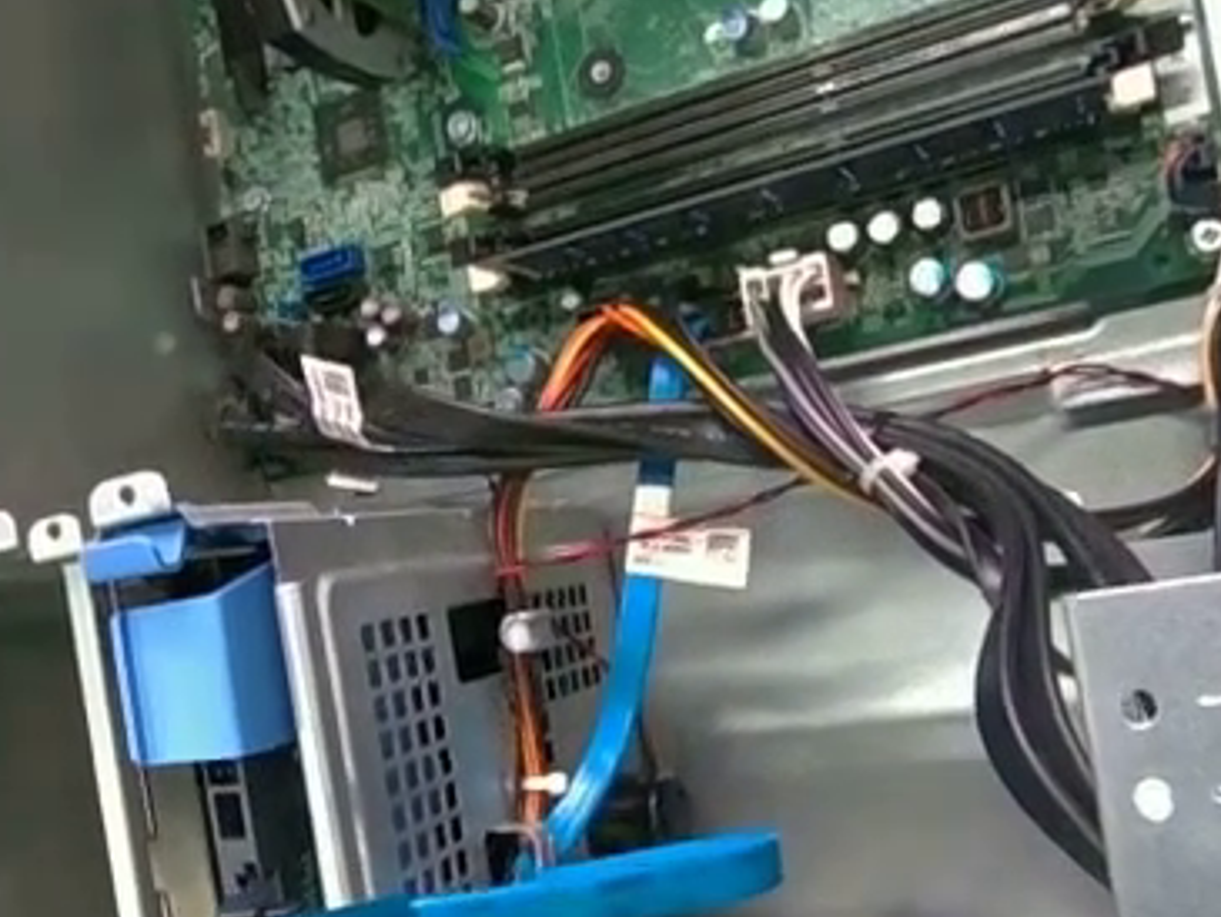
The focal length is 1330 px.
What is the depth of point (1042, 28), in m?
0.27
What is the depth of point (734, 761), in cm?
33.6
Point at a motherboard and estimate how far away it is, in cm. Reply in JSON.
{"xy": [573, 25], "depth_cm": 32.6}
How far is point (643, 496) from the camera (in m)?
0.28
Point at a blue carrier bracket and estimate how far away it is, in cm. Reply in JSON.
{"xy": [684, 878], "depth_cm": 18.5}
